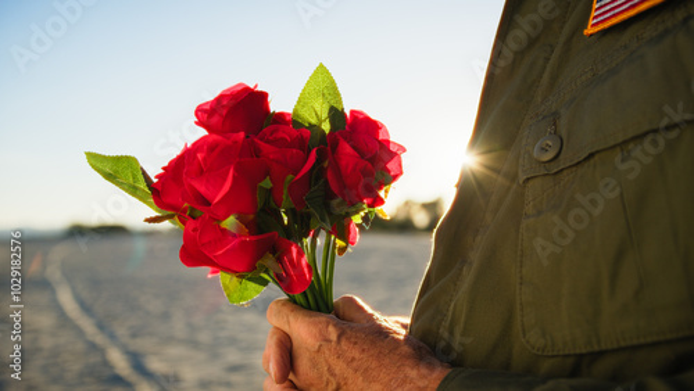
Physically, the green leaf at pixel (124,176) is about 7.0 centimetres in length.
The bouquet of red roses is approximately 19.7 centimetres in width.
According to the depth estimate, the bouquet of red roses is 56.6 centimetres from the camera.
